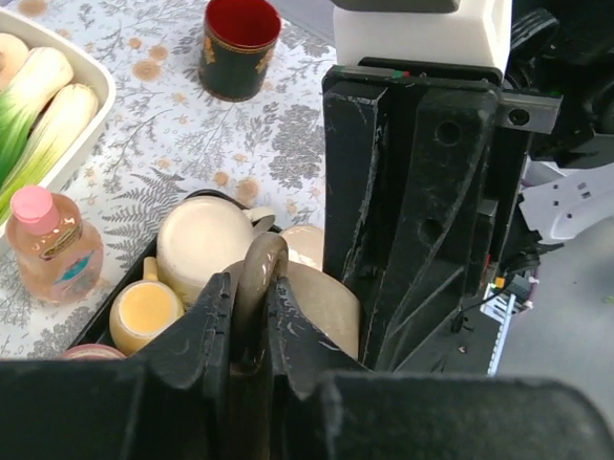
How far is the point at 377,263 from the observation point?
6.94 inches

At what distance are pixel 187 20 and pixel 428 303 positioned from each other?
0.687 m

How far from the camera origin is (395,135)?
16.3 centimetres

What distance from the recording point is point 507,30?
0.156 meters

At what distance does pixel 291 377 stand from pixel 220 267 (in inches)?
15.46

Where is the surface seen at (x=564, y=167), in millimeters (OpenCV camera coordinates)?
(141, -35, 267)

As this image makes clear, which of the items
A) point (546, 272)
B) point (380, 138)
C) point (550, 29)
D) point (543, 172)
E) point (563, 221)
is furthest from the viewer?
point (546, 272)

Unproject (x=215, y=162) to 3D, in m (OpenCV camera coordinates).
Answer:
(-0.129, -0.094, 0.623)

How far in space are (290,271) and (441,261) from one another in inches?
2.40

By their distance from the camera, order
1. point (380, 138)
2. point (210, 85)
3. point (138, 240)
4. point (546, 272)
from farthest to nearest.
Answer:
point (546, 272) > point (210, 85) > point (138, 240) > point (380, 138)

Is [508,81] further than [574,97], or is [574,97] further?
[574,97]

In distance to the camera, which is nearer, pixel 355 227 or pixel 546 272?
pixel 355 227

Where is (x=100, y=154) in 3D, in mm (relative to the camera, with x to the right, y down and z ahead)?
(-277, -101, 574)

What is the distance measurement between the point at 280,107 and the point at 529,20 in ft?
1.746

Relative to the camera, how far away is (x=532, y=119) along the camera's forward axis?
14.9 cm

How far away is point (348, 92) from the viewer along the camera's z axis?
0.522ft

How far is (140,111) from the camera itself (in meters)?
0.618

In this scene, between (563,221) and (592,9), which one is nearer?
(592,9)

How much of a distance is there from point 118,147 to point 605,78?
1.759ft

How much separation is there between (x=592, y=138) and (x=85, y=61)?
54.1 cm

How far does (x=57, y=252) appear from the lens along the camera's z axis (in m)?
0.364

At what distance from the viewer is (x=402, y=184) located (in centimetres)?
16.6

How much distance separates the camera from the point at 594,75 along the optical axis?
22.8 centimetres
